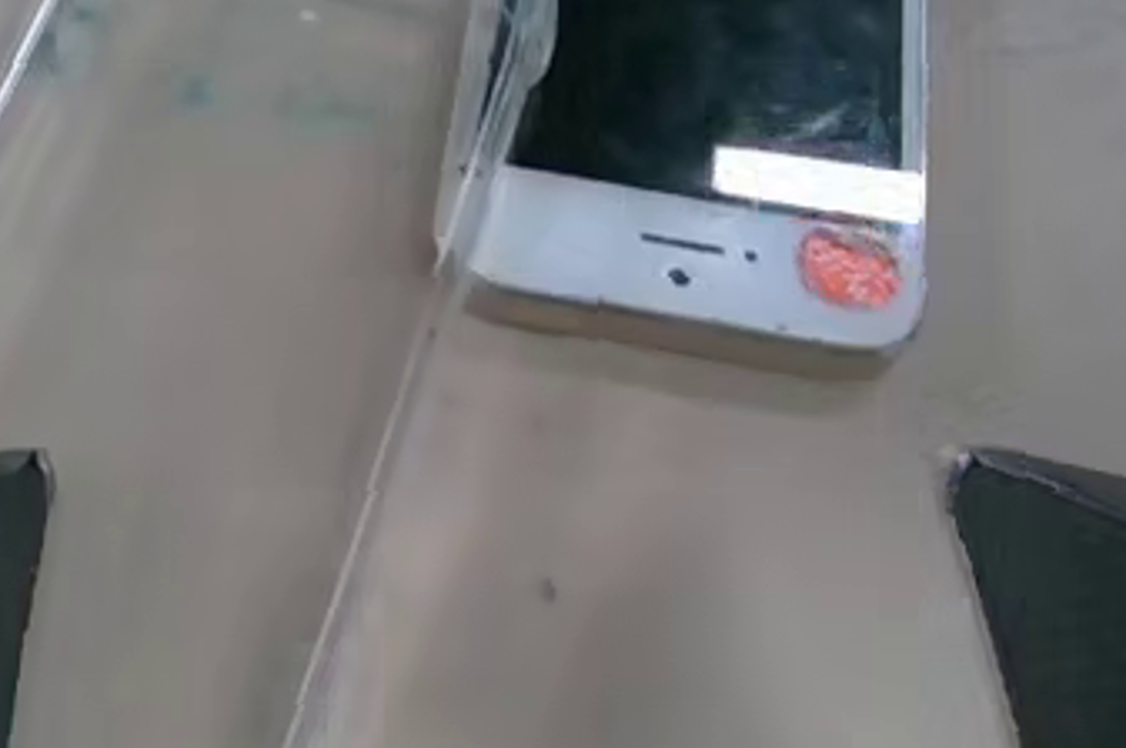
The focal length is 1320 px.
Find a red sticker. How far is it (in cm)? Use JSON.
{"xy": [847, 272], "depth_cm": 14.6}
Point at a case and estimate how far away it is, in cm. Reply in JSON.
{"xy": [172, 285], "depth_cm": 14.7}
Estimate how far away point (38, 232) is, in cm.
15.0
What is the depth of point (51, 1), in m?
0.17
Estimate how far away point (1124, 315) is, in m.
0.15
